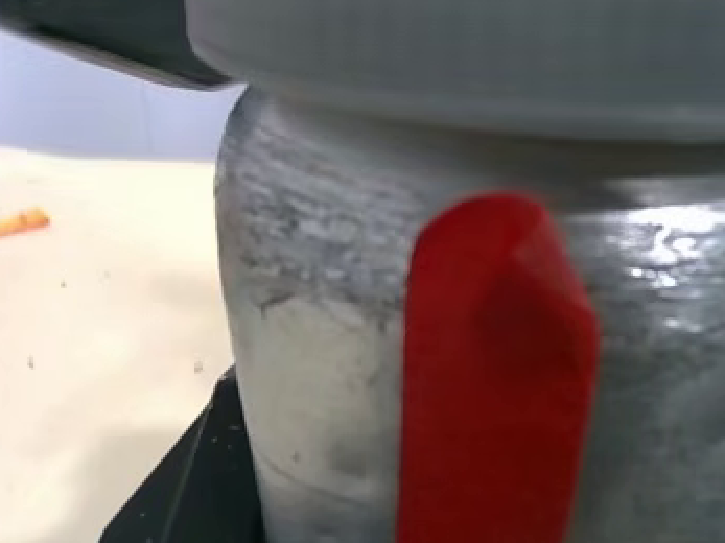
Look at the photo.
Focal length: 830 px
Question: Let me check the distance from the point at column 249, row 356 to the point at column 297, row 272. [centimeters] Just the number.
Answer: 0.8

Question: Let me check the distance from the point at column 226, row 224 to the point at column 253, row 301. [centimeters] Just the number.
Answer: 0.7

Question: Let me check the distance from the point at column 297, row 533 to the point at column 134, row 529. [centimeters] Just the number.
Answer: 1.4

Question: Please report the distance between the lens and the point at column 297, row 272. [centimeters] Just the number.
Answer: 5.9

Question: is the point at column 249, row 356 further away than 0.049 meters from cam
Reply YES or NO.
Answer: YES

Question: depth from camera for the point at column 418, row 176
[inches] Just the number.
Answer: 2.2

